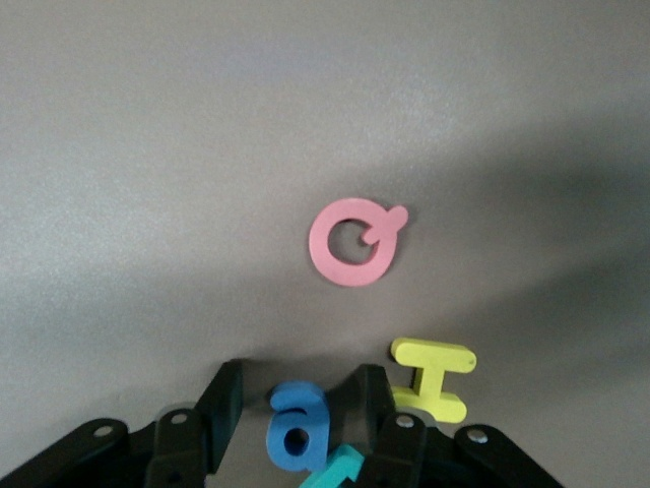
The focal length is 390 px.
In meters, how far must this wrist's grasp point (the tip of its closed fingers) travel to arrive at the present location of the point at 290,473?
0.030

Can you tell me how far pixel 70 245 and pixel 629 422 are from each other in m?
0.234

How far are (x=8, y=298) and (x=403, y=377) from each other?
0.509 ft

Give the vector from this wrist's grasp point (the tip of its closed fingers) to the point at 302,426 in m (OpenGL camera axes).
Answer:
(0.000, -0.005, 0.016)

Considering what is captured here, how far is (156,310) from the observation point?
151 millimetres

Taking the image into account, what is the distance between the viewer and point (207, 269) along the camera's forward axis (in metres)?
0.150

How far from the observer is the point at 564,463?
162mm

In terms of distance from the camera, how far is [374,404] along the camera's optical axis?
130 mm

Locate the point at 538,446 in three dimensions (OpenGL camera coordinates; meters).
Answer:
(0.087, -0.082, -0.161)

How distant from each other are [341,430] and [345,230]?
8.0 centimetres

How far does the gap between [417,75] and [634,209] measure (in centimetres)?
10.1

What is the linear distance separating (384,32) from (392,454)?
0.460 ft

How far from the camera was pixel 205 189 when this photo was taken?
148mm

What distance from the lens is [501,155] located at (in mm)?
151

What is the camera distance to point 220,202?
148 millimetres

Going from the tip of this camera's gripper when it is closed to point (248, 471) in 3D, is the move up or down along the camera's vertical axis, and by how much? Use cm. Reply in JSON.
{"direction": "down", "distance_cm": 2.7}

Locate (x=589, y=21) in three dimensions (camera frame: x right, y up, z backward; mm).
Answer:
(99, 86, -148)

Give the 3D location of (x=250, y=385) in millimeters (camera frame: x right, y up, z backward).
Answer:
(-31, -54, -154)

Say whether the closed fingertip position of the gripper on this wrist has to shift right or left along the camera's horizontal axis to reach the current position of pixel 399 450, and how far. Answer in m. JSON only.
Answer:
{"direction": "right", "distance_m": 0.028}

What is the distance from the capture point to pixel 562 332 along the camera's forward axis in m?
0.158

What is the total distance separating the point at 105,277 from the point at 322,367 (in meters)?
0.090

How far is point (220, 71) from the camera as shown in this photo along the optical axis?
0.474 ft
